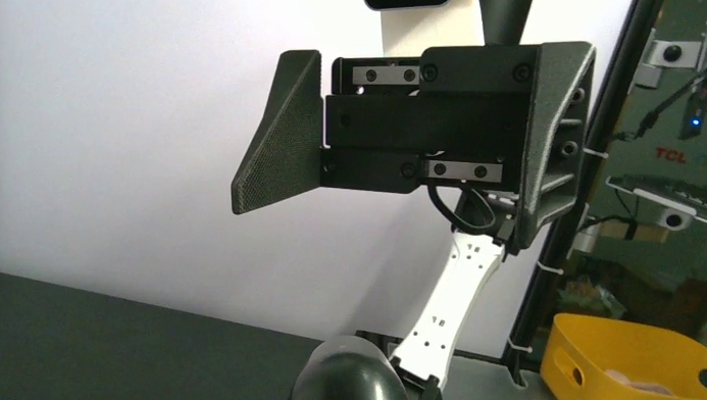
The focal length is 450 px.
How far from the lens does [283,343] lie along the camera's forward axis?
0.740 metres

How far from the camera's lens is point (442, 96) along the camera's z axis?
209mm

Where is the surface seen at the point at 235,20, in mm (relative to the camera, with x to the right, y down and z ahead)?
(-181, -273, 684)

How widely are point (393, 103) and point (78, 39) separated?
2.252 ft

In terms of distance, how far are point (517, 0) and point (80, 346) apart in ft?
2.281

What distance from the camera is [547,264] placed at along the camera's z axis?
0.757 m

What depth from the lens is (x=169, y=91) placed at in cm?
71.1

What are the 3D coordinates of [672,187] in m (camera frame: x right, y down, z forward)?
(0.481, -0.019, 0.667)

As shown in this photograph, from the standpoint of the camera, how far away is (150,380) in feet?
1.953

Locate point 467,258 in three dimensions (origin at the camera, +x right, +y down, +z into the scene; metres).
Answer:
(0.140, 0.072, 0.544)

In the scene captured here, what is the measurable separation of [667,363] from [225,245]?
2.791ft

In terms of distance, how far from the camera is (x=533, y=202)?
0.140 metres

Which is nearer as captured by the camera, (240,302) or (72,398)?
(72,398)

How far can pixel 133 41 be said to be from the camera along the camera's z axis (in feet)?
2.277

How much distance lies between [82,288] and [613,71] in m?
0.968

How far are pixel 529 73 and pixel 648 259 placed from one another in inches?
119.04

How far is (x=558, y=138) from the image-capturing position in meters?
0.185

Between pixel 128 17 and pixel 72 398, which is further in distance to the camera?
pixel 128 17

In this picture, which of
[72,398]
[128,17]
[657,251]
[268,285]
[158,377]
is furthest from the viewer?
[657,251]

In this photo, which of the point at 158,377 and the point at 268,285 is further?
the point at 268,285

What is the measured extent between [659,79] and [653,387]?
56.0 cm

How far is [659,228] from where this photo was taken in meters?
0.788

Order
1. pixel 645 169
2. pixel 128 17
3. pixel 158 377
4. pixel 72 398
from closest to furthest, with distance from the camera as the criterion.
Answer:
pixel 72 398, pixel 158 377, pixel 128 17, pixel 645 169
